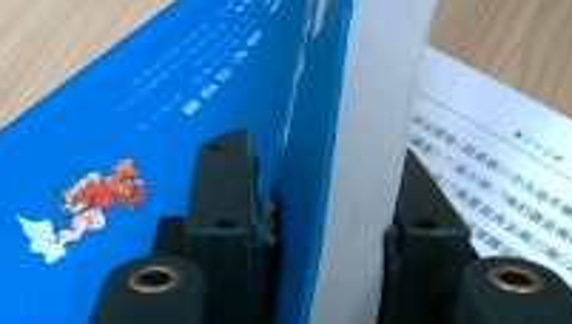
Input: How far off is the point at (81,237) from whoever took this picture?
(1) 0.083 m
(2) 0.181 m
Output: (2) 0.181 m
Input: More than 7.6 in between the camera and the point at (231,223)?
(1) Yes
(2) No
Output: (2) No
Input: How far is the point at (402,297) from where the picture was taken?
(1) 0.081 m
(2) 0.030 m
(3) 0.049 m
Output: (1) 0.081 m
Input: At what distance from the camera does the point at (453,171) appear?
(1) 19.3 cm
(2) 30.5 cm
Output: (1) 19.3 cm
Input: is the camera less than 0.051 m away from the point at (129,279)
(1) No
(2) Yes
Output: (1) No
